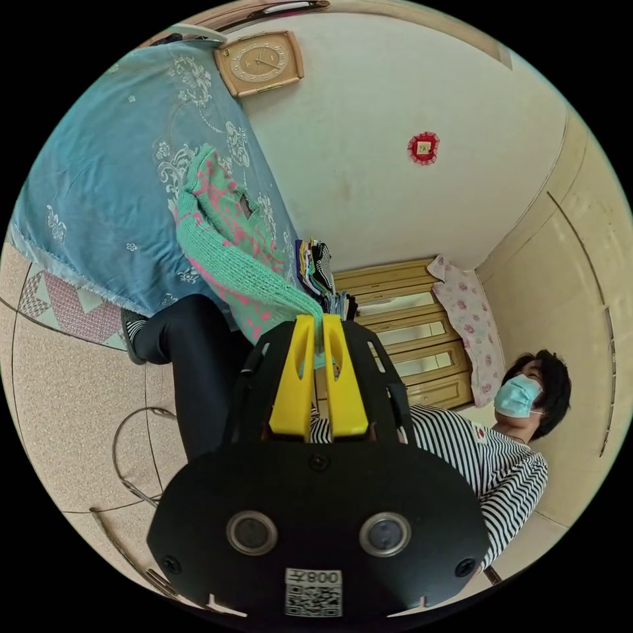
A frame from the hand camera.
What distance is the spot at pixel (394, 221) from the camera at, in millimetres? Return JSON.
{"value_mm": 1748}

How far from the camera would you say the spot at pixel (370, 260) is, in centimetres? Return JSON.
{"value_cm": 244.9}

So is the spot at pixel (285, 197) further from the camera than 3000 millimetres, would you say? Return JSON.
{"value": false}

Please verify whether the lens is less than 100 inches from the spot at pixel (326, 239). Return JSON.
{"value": true}

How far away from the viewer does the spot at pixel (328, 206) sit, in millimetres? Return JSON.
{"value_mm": 1522}

